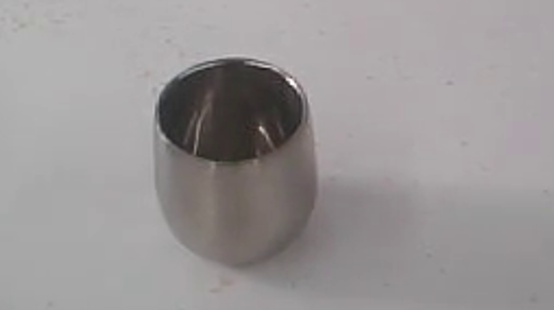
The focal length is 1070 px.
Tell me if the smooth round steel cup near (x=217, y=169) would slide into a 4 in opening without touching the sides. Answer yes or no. yes
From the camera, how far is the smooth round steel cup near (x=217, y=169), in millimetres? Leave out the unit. 446
